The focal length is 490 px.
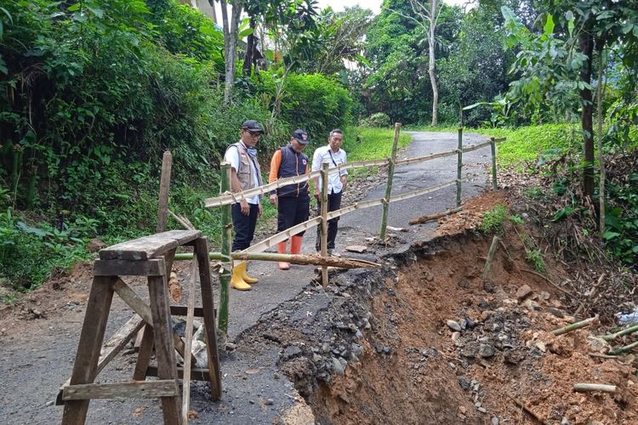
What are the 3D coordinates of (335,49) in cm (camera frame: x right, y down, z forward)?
(64, -631, 1886)

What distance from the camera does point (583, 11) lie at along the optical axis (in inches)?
276

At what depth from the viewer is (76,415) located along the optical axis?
2.19 meters

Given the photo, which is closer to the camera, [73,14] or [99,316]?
[99,316]

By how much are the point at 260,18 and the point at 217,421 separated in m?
10.8

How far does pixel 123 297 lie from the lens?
2127mm

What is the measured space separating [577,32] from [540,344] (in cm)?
484

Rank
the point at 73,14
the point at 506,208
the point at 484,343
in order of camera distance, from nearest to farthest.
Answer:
the point at 484,343, the point at 73,14, the point at 506,208

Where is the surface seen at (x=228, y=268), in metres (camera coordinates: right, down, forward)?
(-0.67, 0.41, 3.62)

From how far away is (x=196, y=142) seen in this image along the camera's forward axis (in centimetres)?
902

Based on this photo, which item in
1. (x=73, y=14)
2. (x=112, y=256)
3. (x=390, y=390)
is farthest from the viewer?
(x=73, y=14)

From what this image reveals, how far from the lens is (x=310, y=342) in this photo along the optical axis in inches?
155

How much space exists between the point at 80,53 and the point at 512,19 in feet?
20.6

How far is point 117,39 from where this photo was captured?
670 cm

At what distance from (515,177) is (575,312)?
3886mm

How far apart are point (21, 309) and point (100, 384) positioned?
3332mm

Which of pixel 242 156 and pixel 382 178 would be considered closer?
pixel 242 156

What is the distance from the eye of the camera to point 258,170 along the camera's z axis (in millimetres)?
5023

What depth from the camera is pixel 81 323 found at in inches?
182

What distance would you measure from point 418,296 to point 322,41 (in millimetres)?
8001

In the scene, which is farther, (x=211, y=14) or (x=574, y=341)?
(x=211, y=14)

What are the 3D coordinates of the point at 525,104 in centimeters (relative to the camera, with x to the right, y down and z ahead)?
(325, -171, 768)

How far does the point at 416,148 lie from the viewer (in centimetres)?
1570
